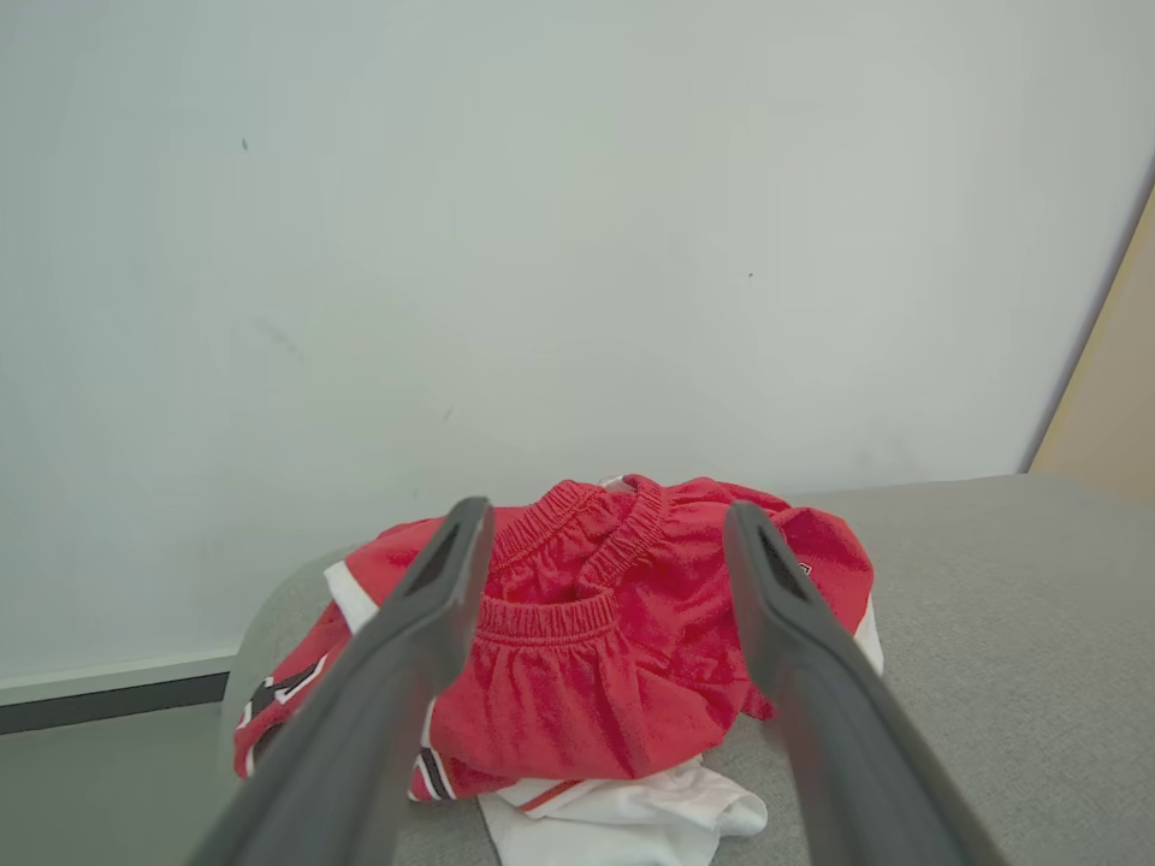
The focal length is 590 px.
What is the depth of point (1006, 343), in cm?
97.7
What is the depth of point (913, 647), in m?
0.353
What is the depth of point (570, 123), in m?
0.565
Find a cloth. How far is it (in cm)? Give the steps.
Pixel: (617, 822)
Edge pixels: (491, 838), (762, 804)
Span in the image = √((762 − 491)² + (838 − 804)²) = 273 px
Actual span ≈ 10.7 cm
Depth = focal length × actual span / span in the image = 590 × 10.7 / 273 = 23.1 cm
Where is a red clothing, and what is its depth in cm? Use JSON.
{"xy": [600, 689], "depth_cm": 21.4}
